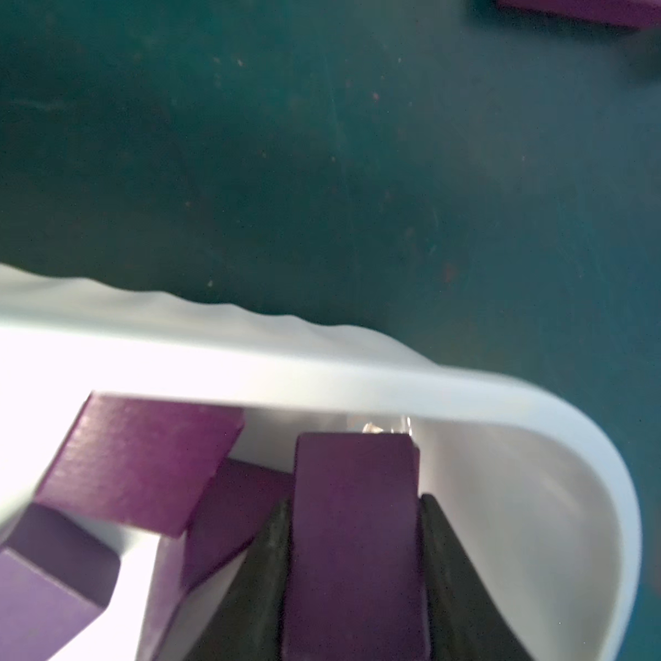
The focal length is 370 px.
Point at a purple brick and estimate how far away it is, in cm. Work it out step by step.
Location: (354, 602)
Edge pixels: (292, 547), (420, 547)
Size in pixels = 420 − 292 = 128 px
True size ≈ 2.7 cm
Distance = focal length × true size ÷ size in pixels = 370 × 2.7 ÷ 128 = 7.8 cm
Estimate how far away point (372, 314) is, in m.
0.117
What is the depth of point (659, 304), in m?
0.155
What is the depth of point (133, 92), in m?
0.086
